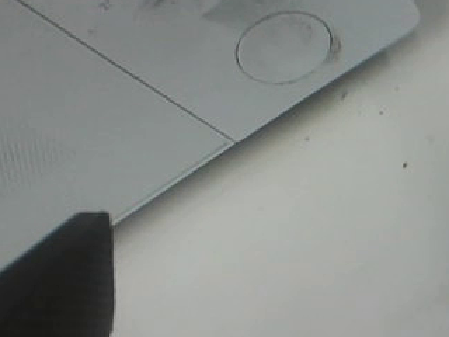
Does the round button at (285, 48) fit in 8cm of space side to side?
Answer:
Yes
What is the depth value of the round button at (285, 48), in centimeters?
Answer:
25.4cm
